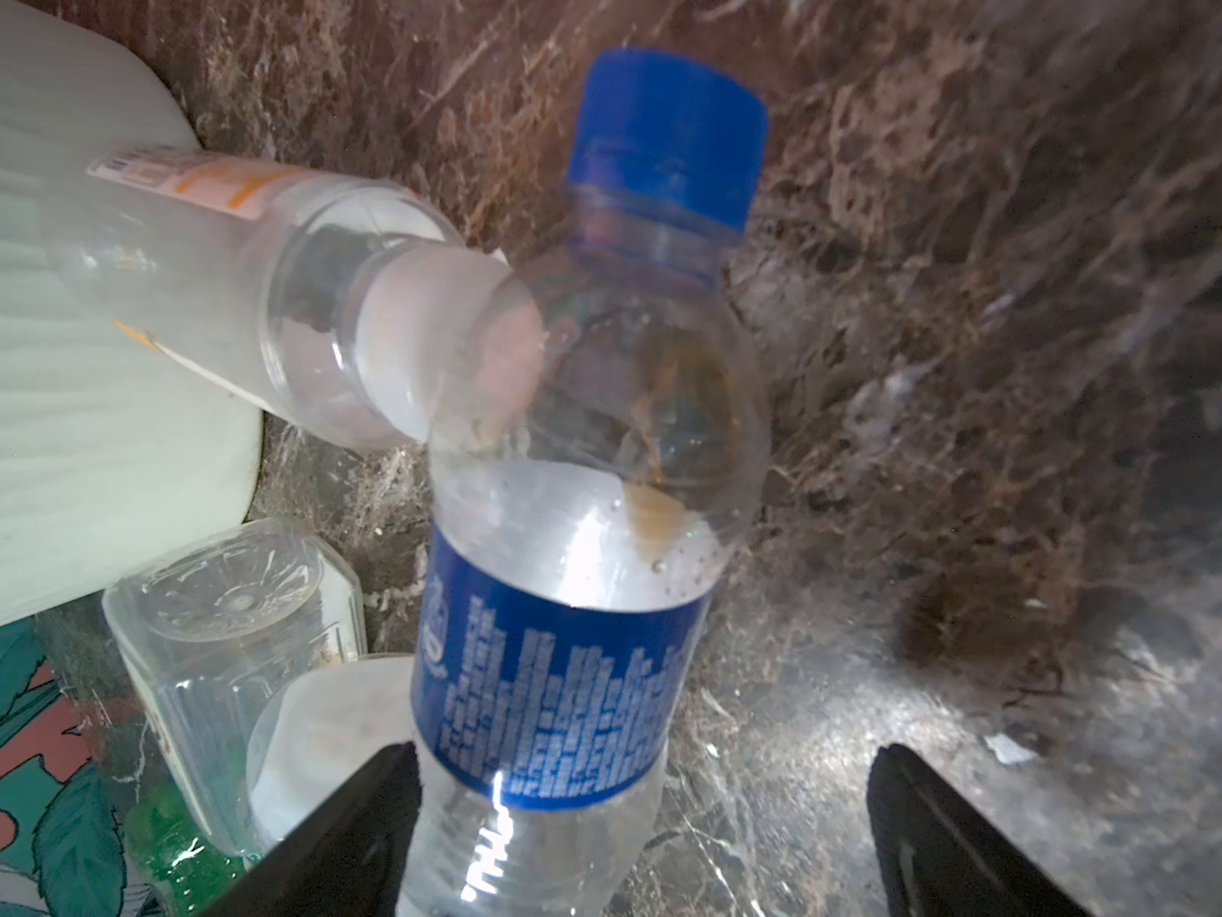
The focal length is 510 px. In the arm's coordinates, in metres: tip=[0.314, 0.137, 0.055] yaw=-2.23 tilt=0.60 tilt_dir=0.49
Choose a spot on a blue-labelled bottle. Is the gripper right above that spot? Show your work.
Blue-labelled bottle: at (557, 659)
Spot straight below the gripper: (635, 770)
Error right in the picture ≈ -0.005 m
Error up in the picture ≈ 0.026 m
Picture right, in the arm's axes = (cos(yaw), sin(yaw)) = (cos(-2.23), sin(-2.23)) = (-0.612, -0.790)
Picture up, in the arm's axes = (-sin(yaw), cos(yaw)) = (0.790, -0.612)
Move = error right × picture right + error up × picture up = -0.005 × (-0.612, -0.790) + 0.026 × (0.790, -0.612) = (0.024, -0.012) m
Goal = tip + move = (0.314, 0.137) + (0.024, -0.012) = (0.338, 0.125) m
Distance to move = √(0.024² + (-0.012)²) = 0.027 m
Lined up (within 0.02 m)? 0.027 ≥ 0.02, so no
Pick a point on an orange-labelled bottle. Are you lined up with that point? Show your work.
Orange-labelled bottle: at (232, 318)
Spot straight below the gripper: (635, 770)
Error right in the picture ≈ -0.091 m
Error up in the picture ≈ 0.076 m
Picture right, in the arm's axes = (cos(yaw), sin(yaw)) = (cos(-2.23), sin(-2.23)) = (-0.612, -0.790)
Picture up, in the arm's axes = (-sin(yaw), cos(yaw)) = (0.790, -0.612)
Move = error right × picture right + error up × picture up = -0.091 × (-0.612, -0.790) + 0.076 × (0.790, -0.612) = (0.116, 0.025) m
Goal = tip + move = (0.314, 0.137) + (0.116, 0.025) = (0.430, 0.162) m
Distance to move = √(0.116² + 0.025²) = 0.119 m
Lined up (within 0.02 m)? 0.119 ≥ 0.02, so no
